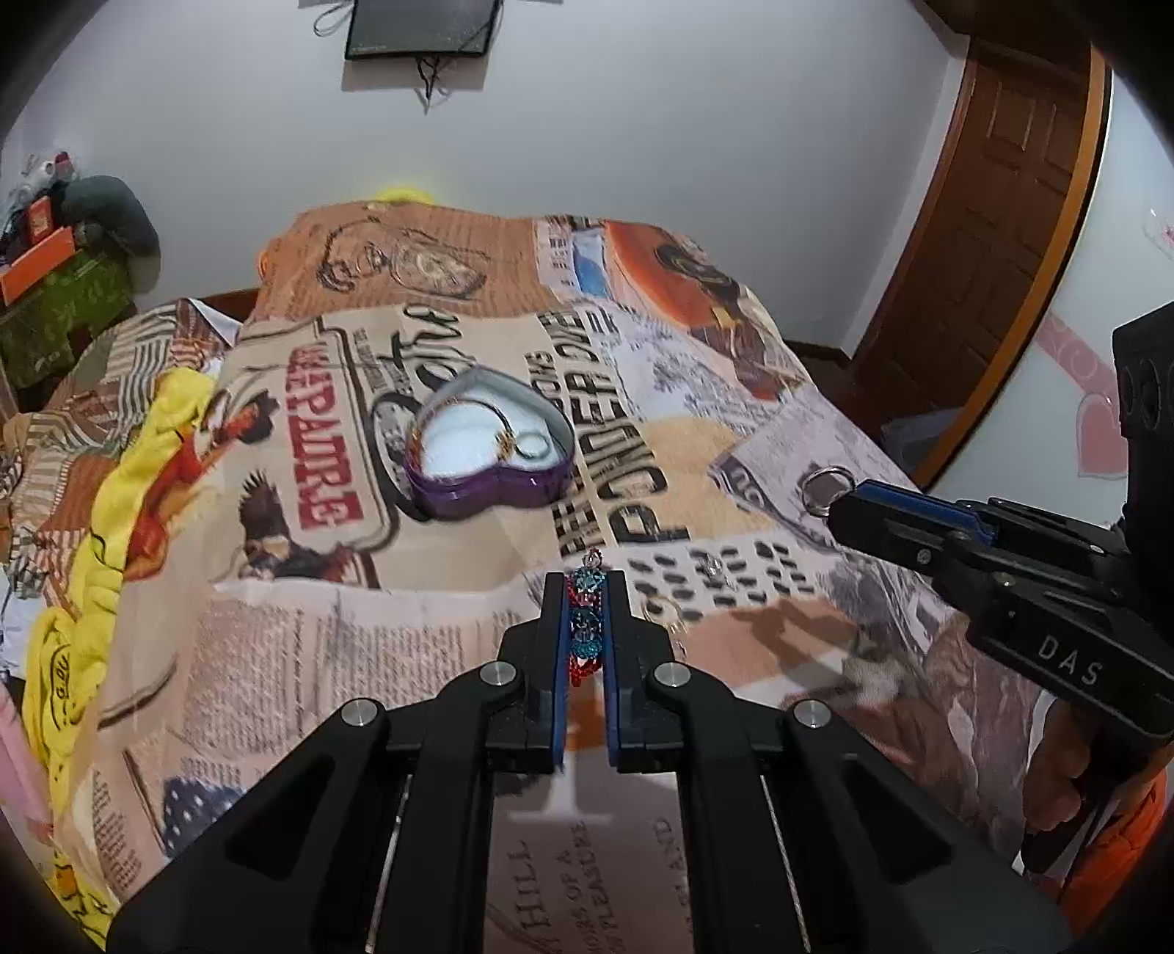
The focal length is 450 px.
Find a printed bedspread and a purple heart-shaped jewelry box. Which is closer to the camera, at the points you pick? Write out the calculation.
Printed bedspread: at (291, 564), depth ≈ 19.3 cm
Purple heart-shaped jewelry box: at (450, 498), depth ≈ 24.1 cm
Comparison: 19.3 < 24.1
Closer to the camera: printed bedspread
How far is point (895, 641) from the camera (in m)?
0.18
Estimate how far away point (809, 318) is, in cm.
187.6
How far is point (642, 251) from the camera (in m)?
0.69
